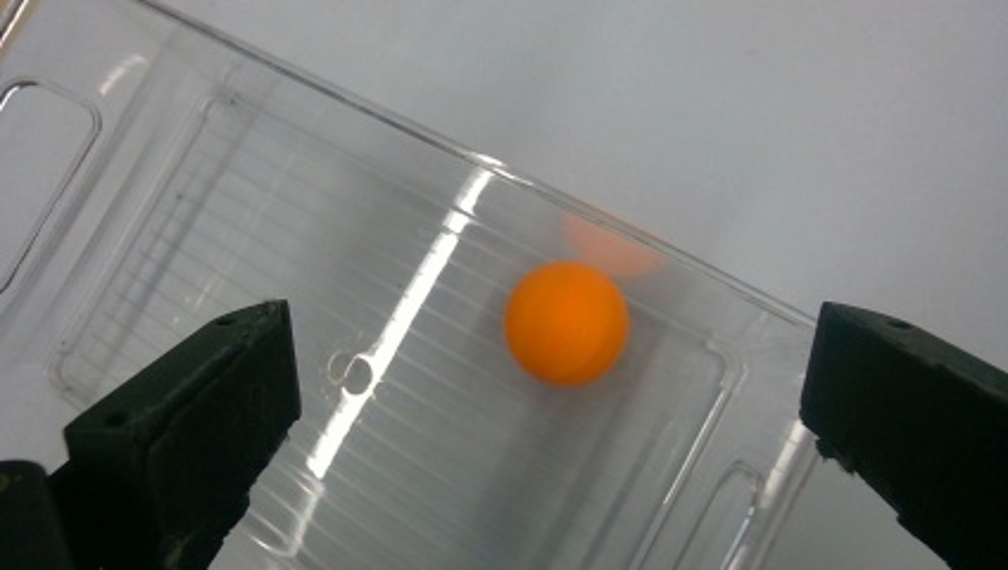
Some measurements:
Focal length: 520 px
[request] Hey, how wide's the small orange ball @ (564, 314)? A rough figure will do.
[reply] 4 centimetres
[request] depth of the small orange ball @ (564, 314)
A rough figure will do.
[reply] 15 centimetres
